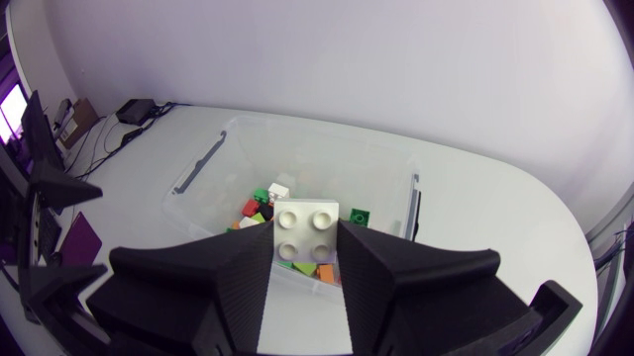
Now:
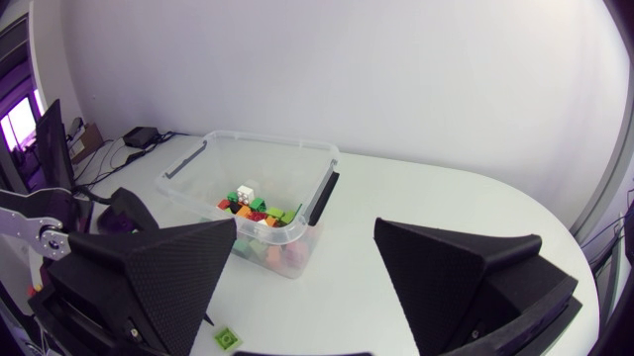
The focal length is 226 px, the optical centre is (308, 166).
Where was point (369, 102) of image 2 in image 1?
[421, 78]
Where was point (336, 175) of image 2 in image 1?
[419, 194]
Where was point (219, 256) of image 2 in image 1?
on the gripper
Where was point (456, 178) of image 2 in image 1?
[498, 170]
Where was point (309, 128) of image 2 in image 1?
[343, 100]
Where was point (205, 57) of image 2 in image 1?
[209, 15]
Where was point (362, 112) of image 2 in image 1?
[410, 88]
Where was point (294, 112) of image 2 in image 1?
[326, 81]
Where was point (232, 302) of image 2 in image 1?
[278, 330]
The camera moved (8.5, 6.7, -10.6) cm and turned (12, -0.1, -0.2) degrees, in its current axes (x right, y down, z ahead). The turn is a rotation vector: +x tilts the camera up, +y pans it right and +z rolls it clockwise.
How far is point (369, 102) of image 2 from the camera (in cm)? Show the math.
Match in image 1: (421, 78)
Lens distortion: too large to triangulate
Depth by eye ≈ 55.4 cm
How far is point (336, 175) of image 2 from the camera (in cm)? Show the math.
Match in image 1: (419, 194)
Lens distortion: too large to triangulate
Depth by eye ≈ 33.0 cm
